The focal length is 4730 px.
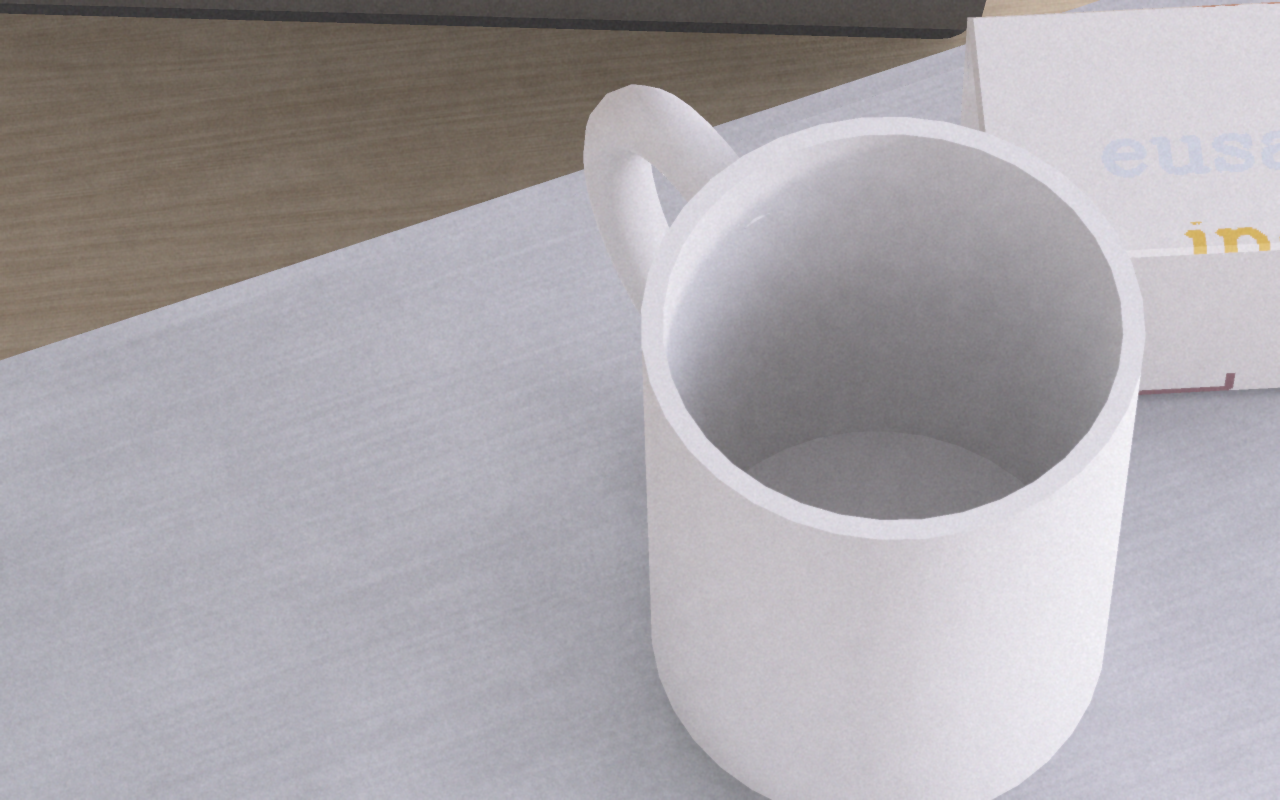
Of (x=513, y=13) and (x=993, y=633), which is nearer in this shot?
(x=993, y=633)

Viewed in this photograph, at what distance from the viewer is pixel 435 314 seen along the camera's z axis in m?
0.741

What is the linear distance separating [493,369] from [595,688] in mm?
59

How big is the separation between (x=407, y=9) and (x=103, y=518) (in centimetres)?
35.5

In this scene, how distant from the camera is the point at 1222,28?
2.356 ft

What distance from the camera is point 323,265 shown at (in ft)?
2.450

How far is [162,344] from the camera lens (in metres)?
0.739

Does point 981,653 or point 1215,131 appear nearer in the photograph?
point 981,653

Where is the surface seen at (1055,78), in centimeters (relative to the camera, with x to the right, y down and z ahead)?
(6.3, -4.8, 71.4)

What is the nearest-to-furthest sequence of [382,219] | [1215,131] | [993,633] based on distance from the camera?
[993,633] < [1215,131] < [382,219]

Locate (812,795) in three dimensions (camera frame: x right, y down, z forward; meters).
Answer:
(0.025, 0.058, 0.688)

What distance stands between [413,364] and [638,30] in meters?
0.347

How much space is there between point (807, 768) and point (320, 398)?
10.5cm

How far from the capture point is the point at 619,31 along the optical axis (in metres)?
1.075

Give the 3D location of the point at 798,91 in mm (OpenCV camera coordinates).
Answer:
(36, -69, 1065)

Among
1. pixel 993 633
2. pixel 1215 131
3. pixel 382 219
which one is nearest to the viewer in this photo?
pixel 993 633

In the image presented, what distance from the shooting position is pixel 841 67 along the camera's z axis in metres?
1.069

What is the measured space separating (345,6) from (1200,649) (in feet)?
1.319

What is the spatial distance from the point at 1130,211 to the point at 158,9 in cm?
42.0

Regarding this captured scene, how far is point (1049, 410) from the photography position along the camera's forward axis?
2.280 feet

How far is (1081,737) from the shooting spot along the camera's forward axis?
2.295 feet

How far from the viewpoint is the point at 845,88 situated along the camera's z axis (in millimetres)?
763

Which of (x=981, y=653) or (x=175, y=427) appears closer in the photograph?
(x=981, y=653)
